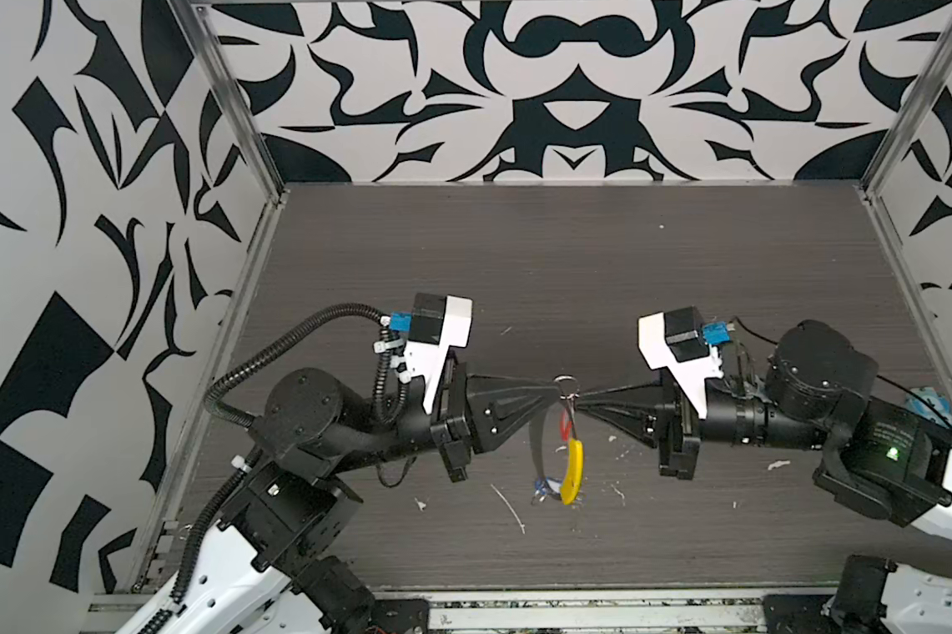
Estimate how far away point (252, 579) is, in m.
0.466
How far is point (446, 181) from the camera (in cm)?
126.5
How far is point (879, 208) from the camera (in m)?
1.266
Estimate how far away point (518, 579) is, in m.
0.800
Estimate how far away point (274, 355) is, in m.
0.410
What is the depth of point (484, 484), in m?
0.871
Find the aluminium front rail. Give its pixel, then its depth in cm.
(523, 630), 76.2 cm
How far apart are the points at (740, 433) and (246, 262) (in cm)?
99.0
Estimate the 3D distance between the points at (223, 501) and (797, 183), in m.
1.116
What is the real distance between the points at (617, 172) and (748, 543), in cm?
69.7
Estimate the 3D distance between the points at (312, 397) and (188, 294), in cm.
66.7
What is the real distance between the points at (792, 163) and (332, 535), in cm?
105.8
